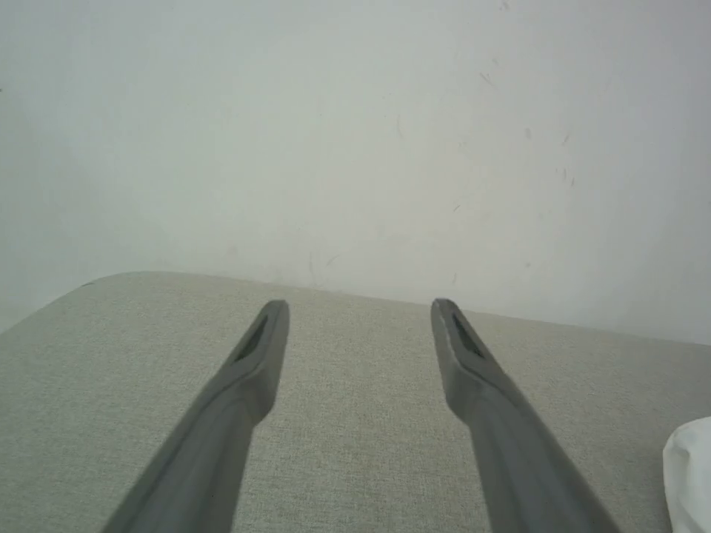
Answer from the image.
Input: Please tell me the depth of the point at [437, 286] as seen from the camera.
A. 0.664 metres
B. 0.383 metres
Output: A. 0.664 metres
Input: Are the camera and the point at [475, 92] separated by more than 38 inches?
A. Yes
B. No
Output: B. No
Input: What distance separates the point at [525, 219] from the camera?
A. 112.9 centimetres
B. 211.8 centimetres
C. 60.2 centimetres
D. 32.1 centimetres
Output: C. 60.2 centimetres
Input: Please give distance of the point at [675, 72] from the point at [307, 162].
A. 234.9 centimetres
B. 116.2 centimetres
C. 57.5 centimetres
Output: C. 57.5 centimetres
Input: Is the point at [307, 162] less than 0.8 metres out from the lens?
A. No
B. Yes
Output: B. Yes
